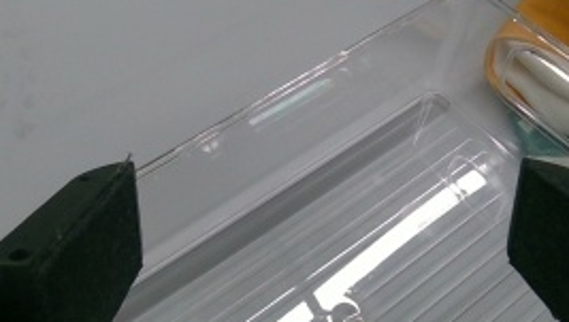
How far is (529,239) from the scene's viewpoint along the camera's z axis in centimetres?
9.0

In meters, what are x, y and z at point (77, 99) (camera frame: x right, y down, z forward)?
(-0.131, -0.039, 0.291)

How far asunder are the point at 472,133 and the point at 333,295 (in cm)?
12.1

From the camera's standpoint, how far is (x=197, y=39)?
1.024ft

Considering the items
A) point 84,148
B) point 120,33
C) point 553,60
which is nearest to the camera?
point 553,60

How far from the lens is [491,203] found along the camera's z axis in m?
0.24

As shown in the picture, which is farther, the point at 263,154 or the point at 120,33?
the point at 120,33

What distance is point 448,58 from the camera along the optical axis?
29.0 cm

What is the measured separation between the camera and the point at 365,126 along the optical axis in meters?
0.27

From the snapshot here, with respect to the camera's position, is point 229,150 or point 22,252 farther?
point 229,150

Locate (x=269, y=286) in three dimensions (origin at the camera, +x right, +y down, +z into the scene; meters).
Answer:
(-0.007, 0.060, 0.222)

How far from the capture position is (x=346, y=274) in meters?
0.22

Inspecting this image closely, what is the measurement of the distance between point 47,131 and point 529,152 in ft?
0.91

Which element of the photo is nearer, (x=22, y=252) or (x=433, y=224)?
(x=22, y=252)

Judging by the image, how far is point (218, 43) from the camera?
0.31 meters

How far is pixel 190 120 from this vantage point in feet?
0.91

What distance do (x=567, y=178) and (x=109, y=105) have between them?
261 mm

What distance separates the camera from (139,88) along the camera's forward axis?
292 millimetres

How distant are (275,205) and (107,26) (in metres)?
0.19

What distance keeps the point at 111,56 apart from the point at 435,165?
0.22 m

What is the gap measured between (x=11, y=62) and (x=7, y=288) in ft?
0.99

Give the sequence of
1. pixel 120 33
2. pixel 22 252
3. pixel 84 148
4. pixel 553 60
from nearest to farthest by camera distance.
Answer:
pixel 22 252, pixel 553 60, pixel 84 148, pixel 120 33

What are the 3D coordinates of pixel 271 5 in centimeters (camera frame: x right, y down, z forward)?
(-0.9, -11.0, 32.5)
